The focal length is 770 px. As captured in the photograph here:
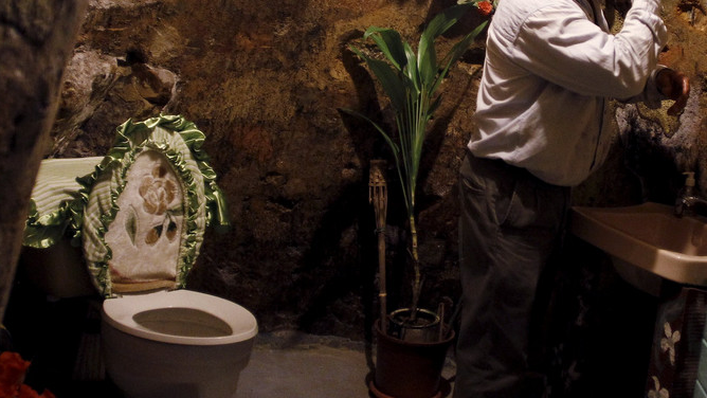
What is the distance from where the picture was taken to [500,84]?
104 inches

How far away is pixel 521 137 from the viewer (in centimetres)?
255

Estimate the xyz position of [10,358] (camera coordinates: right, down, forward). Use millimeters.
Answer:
(-953, 441, 2350)

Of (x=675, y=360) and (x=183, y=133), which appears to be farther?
(x=183, y=133)

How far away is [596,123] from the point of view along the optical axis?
2.60 m

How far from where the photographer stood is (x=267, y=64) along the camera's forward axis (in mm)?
3813

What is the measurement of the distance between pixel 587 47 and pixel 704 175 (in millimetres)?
1143

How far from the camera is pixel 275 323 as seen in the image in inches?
163

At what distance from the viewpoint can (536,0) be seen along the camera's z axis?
2.48 m

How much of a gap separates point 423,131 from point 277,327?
4.30 feet

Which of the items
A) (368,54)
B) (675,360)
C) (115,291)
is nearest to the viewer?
(675,360)

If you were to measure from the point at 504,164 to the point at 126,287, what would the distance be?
1.48m

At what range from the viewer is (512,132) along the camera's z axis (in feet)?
8.40

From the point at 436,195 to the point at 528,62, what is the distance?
148 centimetres

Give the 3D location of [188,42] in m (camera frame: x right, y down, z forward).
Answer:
(-0.77, -0.74, 3.73)

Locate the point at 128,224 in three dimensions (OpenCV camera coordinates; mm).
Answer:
(-816, 90, 2983)

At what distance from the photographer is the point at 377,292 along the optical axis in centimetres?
410

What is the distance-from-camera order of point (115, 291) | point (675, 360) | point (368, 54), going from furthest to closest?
point (368, 54) → point (115, 291) → point (675, 360)

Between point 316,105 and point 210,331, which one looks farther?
point 316,105

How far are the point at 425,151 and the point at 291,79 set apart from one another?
0.75 m

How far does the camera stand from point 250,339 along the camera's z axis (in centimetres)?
281

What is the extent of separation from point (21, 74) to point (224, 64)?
112 inches

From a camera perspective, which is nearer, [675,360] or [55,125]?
[675,360]
